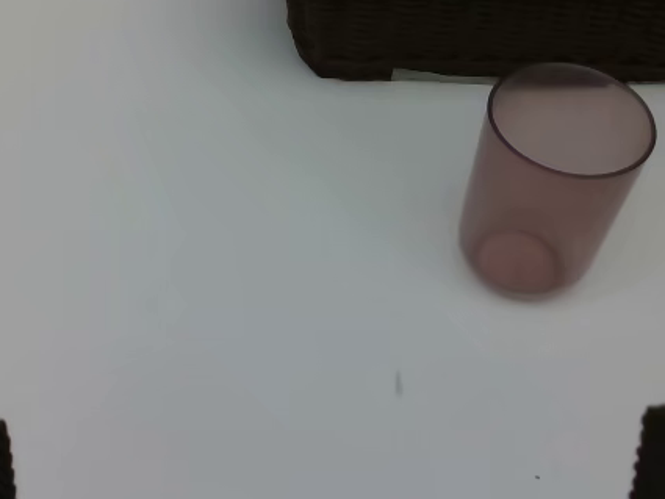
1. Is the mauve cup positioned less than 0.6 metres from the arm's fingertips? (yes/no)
Yes.
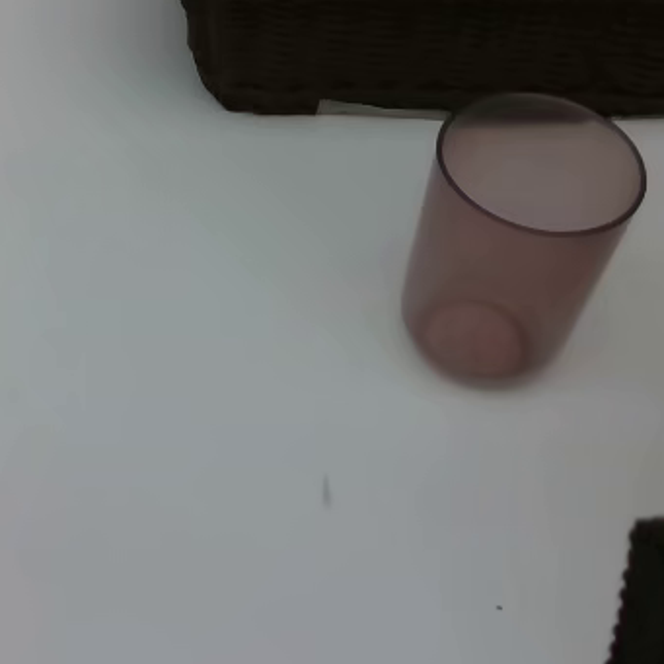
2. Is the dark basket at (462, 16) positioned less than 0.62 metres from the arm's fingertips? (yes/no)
Yes.
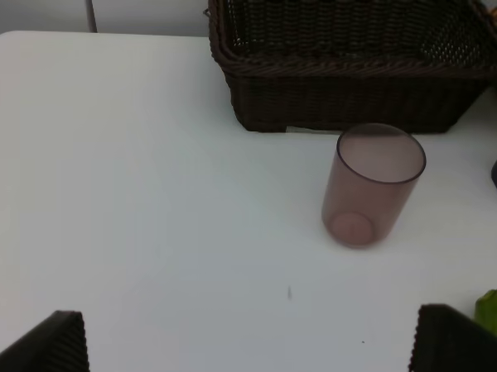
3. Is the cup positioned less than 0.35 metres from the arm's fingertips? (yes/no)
Yes.
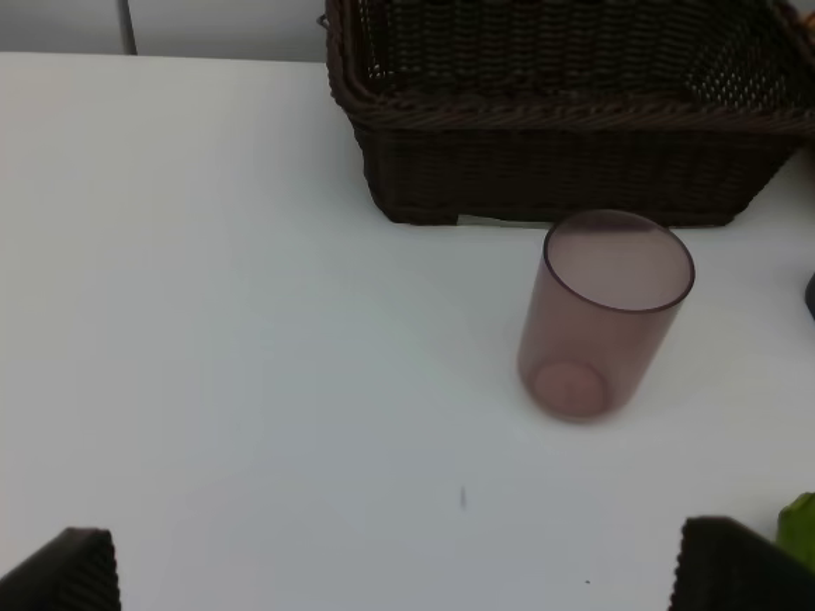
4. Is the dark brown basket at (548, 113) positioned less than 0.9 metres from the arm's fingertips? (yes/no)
Yes.
